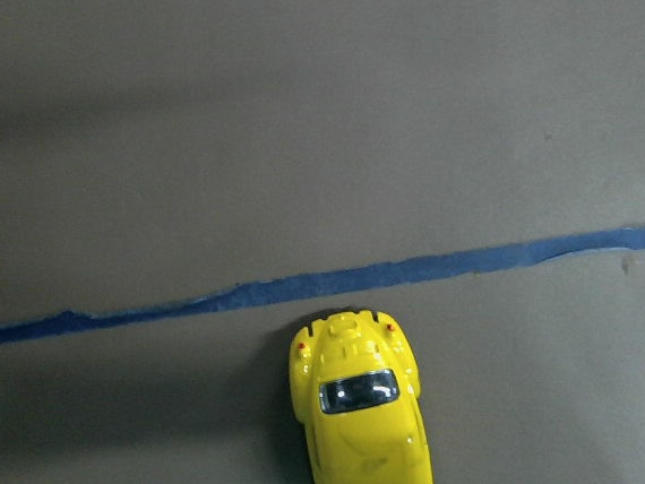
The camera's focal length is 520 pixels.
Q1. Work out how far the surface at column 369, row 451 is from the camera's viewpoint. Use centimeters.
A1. About 17 centimeters

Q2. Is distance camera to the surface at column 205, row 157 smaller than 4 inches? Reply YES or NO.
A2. NO

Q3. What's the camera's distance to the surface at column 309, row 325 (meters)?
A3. About 0.20 meters

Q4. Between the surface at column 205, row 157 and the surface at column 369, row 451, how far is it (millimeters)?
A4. About 117 millimeters

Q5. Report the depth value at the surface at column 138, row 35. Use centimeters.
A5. About 19 centimeters

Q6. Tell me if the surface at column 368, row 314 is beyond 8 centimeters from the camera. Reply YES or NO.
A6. YES

